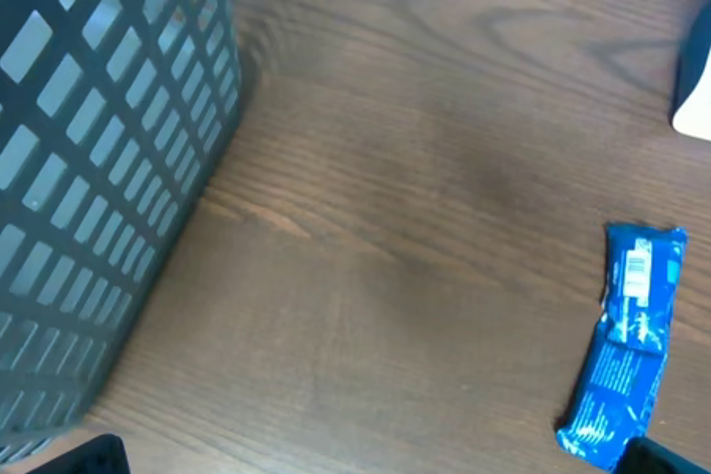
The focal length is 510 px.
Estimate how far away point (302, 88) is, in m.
0.46
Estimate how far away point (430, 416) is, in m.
0.39
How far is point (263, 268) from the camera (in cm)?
41.5
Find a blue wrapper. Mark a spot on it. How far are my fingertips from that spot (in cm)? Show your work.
Where the fingertips would meet: pixel (363, 465), depth: about 9.5 cm
Blue wrapper: pixel (628, 351), depth: about 37.5 cm
Forward = object depth - fingertip depth = 37.5 - 9.5 = 28.0 cm
Right of the fingertips: about 19.2 cm
Down from the fingertips: about 1.6 cm
Distance = sqrt(forward^2 + right^2 + down^2) = sqrt(28.0^2 + 19.2^2 + 1.6^2) = 34.0 cm
